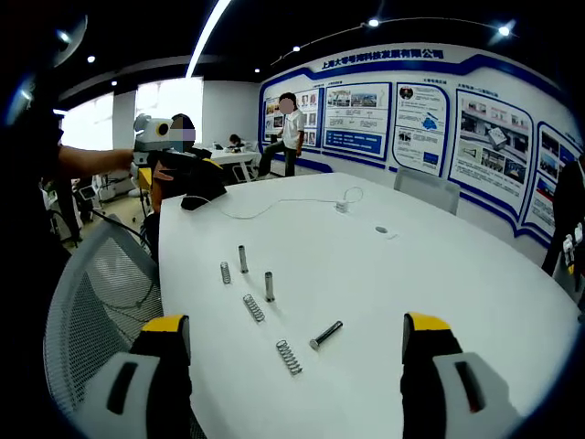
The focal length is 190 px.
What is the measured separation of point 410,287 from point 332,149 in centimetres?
287.3

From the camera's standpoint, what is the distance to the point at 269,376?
187 mm

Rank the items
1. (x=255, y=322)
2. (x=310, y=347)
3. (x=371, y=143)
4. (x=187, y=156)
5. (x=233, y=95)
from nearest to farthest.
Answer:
(x=310, y=347)
(x=255, y=322)
(x=187, y=156)
(x=371, y=143)
(x=233, y=95)

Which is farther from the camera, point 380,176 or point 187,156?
point 380,176

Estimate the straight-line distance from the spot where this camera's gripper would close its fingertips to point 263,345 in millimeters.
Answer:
156

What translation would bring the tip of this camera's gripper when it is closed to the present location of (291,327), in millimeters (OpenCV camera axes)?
(-11, 90, 135)

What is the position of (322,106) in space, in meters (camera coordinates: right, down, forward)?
(0.432, -1.965, 2.707)

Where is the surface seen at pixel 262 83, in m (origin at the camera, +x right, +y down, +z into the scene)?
(-0.847, -3.654, 3.901)

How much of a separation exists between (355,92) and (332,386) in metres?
2.949

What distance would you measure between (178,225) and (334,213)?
520 millimetres

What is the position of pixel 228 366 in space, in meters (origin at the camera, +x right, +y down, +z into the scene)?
(-0.089, 0.183, 0.192)

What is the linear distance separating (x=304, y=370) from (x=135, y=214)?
3.340 metres

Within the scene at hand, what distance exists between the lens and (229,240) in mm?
474

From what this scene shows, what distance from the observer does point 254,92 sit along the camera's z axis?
13.283 ft

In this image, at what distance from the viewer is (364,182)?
44.82 inches

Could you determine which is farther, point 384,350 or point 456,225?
point 456,225

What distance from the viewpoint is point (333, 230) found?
54.6 centimetres

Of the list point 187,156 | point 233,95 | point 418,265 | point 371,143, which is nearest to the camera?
point 187,156

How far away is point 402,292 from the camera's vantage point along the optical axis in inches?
12.84

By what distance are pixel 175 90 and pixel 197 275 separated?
484.5 cm

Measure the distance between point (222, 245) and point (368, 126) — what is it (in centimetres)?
247.9

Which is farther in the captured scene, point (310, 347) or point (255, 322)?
point (255, 322)

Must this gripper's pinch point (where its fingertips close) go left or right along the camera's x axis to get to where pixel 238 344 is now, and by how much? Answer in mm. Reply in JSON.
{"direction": "left", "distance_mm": 85}

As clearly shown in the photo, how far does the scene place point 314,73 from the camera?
100.69 inches

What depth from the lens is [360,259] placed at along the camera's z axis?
1.395 feet

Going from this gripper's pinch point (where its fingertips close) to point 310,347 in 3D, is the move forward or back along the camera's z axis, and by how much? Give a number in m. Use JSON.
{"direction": "forward", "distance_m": 0.104}

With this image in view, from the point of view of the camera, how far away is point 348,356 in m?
0.216
